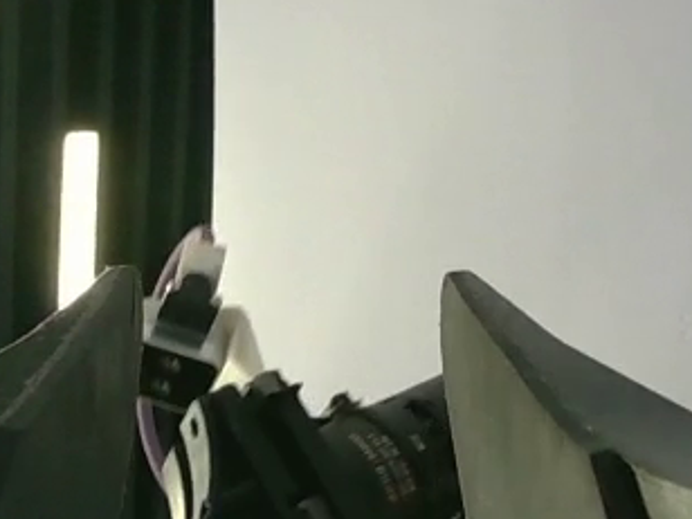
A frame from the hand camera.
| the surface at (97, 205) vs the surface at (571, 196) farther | surface at (97, 205) |
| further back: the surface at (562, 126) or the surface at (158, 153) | surface at (158, 153) |
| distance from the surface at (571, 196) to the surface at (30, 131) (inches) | 70.5 |
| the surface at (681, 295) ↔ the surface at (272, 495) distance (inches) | 20.8 |
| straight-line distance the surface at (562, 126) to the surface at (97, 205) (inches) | 74.4 |
